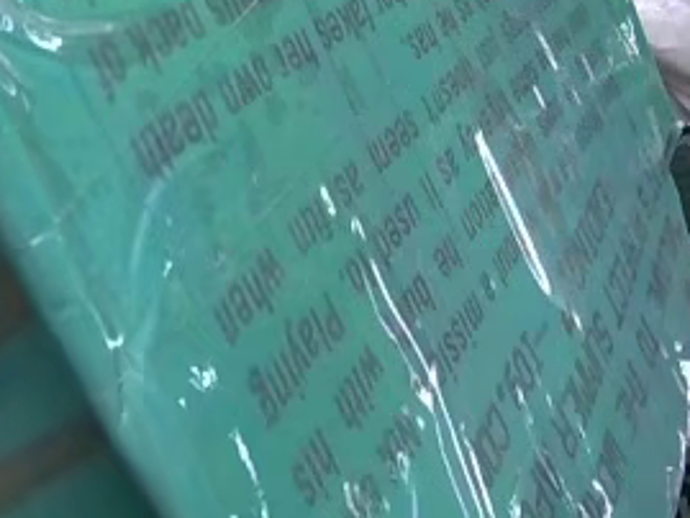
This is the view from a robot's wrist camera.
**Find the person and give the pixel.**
The camera can't see the person from here.

